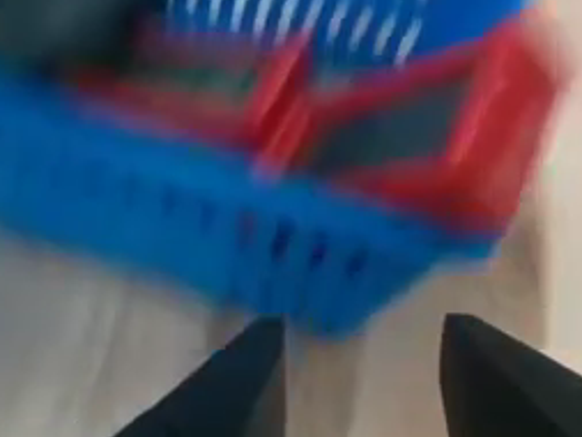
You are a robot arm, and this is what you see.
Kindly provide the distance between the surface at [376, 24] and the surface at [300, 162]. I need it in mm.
72
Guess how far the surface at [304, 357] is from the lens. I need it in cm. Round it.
17
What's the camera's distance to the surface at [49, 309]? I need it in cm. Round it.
17
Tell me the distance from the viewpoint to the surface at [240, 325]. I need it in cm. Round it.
17
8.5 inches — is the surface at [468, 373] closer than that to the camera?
Yes.
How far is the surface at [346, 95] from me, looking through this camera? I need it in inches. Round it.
6
